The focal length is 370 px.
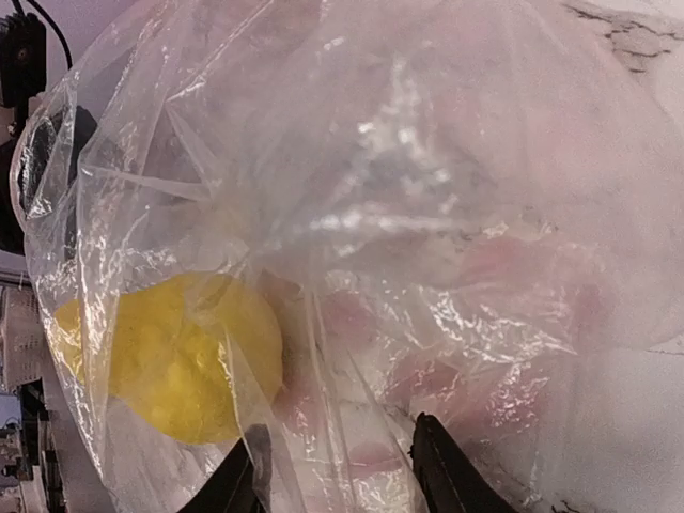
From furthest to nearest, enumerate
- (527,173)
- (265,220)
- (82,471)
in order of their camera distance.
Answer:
(82,471)
(265,220)
(527,173)

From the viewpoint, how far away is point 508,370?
0.297ft

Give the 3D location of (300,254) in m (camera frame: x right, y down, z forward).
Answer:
(-0.013, 0.001, 0.148)

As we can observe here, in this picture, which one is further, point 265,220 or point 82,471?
point 82,471

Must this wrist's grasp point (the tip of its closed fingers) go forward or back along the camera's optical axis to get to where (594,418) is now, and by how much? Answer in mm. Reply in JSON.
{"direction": "back", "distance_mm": 22}

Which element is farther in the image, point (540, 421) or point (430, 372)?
point (430, 372)

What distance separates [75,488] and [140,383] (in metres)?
0.584

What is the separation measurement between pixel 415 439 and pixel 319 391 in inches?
1.79

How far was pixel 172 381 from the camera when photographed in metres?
0.105

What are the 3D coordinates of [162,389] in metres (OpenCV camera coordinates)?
(-0.055, 0.044, 0.105)

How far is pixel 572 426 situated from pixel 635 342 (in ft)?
0.090

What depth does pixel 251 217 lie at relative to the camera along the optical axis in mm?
171

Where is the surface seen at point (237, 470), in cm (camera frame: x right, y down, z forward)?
(-2.1, 4.8, 6.9)

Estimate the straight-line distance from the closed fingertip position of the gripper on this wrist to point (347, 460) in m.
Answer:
0.030

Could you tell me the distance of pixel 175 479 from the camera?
0.629 ft

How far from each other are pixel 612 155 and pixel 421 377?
8.7 centimetres

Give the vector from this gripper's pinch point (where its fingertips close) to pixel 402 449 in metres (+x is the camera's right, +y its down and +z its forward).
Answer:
(0.021, 0.011, 0.011)

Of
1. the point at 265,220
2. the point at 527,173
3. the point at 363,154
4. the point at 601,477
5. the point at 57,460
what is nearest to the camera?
the point at 601,477

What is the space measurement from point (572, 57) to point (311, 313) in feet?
0.424

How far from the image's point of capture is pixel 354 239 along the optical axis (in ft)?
0.437

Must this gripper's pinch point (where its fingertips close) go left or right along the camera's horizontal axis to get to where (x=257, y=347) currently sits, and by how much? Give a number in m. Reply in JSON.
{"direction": "left", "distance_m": 0.027}

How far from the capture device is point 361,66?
5.75 inches

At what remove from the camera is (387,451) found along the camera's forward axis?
4.23 inches

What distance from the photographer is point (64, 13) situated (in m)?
0.435

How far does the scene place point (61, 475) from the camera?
50.1 cm

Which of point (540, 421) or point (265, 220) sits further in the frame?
point (265, 220)

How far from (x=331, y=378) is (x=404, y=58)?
0.126 m
